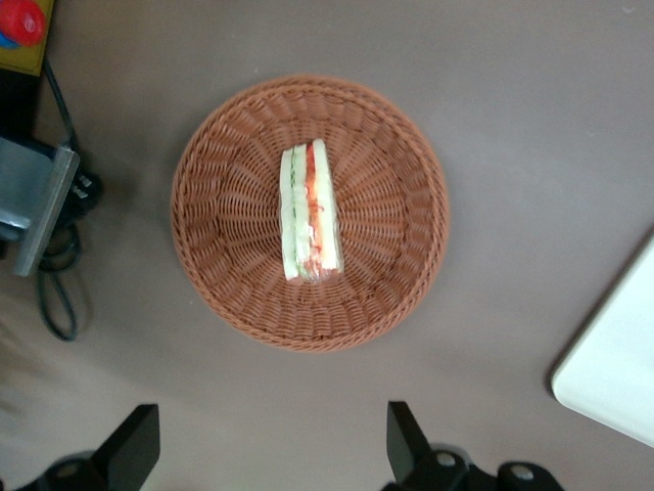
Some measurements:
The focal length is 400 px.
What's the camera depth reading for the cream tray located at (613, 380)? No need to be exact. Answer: Around 50 cm
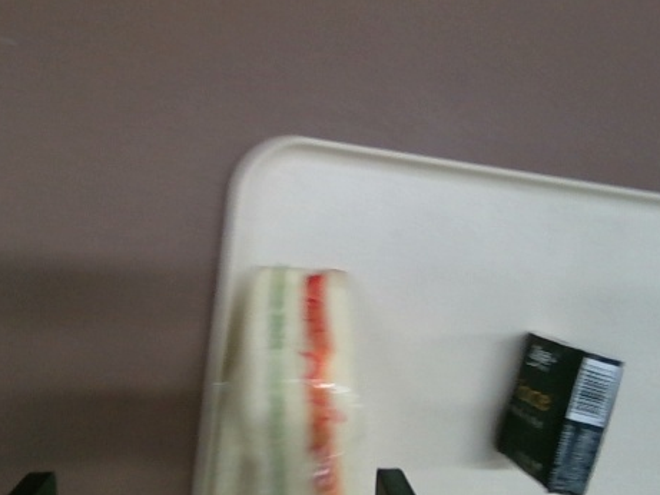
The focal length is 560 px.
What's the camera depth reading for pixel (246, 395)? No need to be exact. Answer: Around 25 cm
